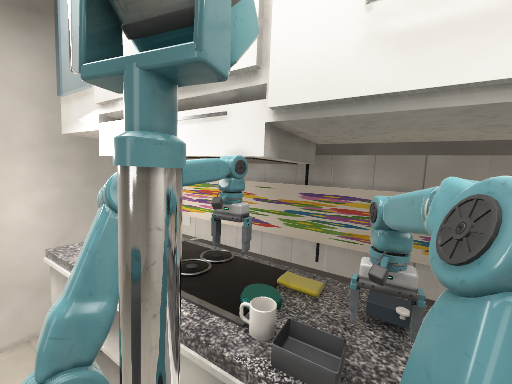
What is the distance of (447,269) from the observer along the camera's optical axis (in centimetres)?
17.4

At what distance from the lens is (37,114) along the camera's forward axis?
1718 millimetres

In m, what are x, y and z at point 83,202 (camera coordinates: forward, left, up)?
(2.019, 1.517, -0.092)

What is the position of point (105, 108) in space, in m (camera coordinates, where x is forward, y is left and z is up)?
(1.037, 0.680, 0.377)

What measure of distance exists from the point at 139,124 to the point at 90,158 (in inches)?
91.61

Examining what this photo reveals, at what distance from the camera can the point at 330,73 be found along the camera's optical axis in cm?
49.2

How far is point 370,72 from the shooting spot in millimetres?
452

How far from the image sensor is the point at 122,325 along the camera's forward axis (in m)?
0.192

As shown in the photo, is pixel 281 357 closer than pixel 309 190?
Yes

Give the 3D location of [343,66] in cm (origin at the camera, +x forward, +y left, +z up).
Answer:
(47.8, -18.2, 26.1)

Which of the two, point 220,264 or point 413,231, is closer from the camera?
point 413,231

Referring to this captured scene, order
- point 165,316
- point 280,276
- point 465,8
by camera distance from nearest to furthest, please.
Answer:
1. point 165,316
2. point 465,8
3. point 280,276

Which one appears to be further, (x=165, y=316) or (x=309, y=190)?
(x=309, y=190)

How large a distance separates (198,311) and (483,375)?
781mm

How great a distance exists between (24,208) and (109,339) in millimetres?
1286

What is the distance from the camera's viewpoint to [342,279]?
4.545 ft

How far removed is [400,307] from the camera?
0.711 metres

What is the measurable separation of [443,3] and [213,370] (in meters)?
0.929

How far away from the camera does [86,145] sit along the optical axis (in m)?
2.002

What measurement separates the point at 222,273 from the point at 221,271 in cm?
2.2

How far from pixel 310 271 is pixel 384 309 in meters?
0.782

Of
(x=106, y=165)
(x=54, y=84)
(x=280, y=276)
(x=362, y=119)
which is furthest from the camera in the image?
(x=106, y=165)

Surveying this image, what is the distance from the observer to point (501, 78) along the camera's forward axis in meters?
0.358
